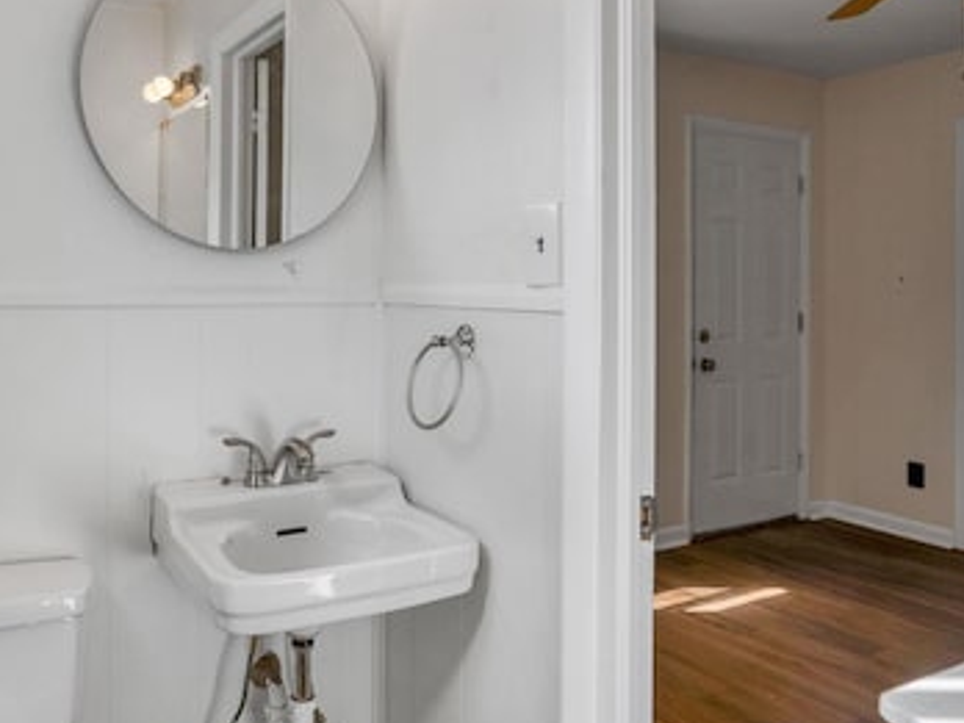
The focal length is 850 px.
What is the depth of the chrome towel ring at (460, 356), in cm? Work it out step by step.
Opposite edges: (461, 323), (430, 431)
True size ≈ 21.7 cm
Apparent size = √((461 − 430)² + (431 − 323)²) = 112 px
Depth = focal length × true size / apparent size = 850 × 21.7 / 112 = 164.7 cm
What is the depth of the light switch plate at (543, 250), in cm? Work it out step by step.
Opposite edges: (541, 202), (543, 288)
True size ≈ 14.1 cm
Apparent size = √((543 − 541)² + (288 − 202)²) = 86 px
Depth = focal length × true size / apparent size = 850 × 14.1 / 86 = 139.4 cm
